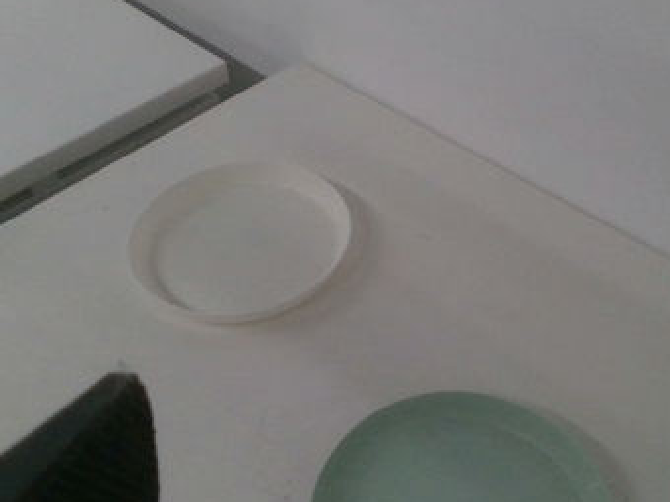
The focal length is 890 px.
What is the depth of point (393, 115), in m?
0.871
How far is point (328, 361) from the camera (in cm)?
65.2
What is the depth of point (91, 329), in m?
0.680
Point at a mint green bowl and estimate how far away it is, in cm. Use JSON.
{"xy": [460, 479], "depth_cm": 57.6}
